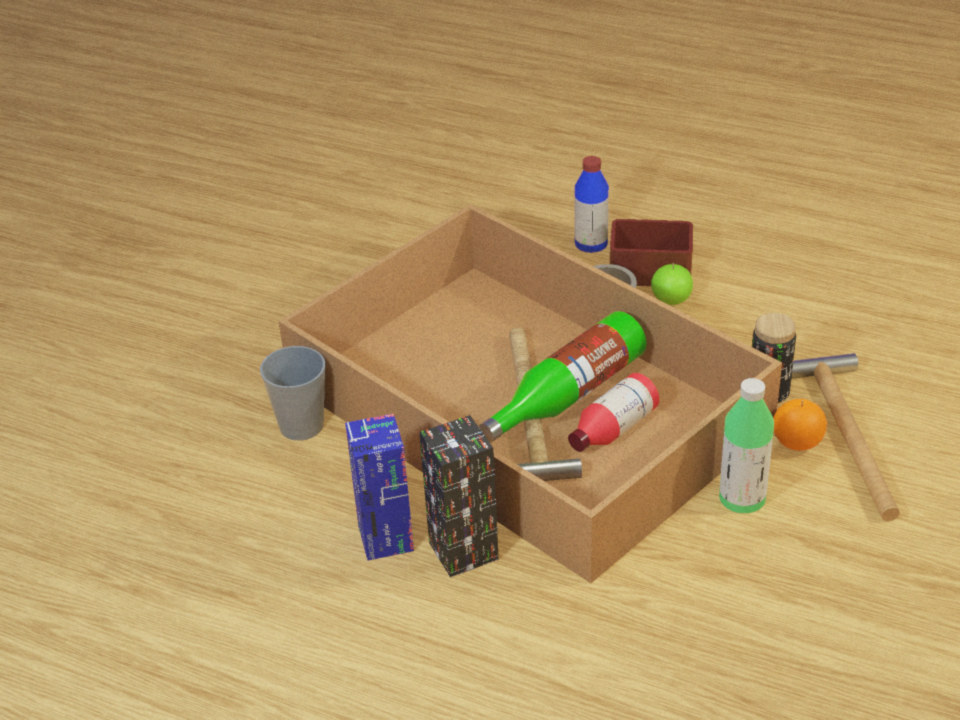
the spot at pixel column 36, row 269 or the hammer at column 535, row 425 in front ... The hammer at column 535, row 425
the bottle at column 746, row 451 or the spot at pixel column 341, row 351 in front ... The bottle at column 746, row 451
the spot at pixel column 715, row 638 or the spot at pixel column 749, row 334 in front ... The spot at pixel column 715, row 638
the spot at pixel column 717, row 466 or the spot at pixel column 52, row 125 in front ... The spot at pixel column 717, row 466
